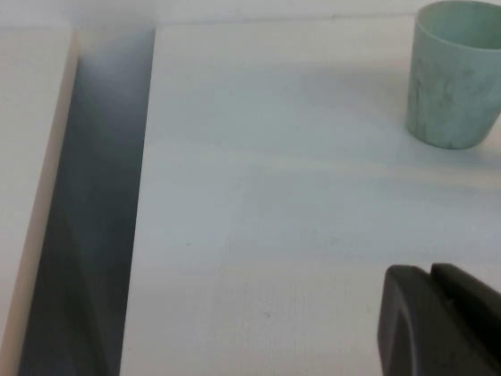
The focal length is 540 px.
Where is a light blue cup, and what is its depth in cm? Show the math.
Pixel: (454, 96)
Opposite edges: (454, 0), (454, 148)
Apparent size = 148 - 0 = 148 px
Physical size: about 11.0 cm
Distance from the camera = focal length * physical size / apparent size = 540 * 11.0 / 148 = 40.1 cm
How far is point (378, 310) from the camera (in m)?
0.30
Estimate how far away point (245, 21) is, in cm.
60.1
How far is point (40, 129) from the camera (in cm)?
44.9
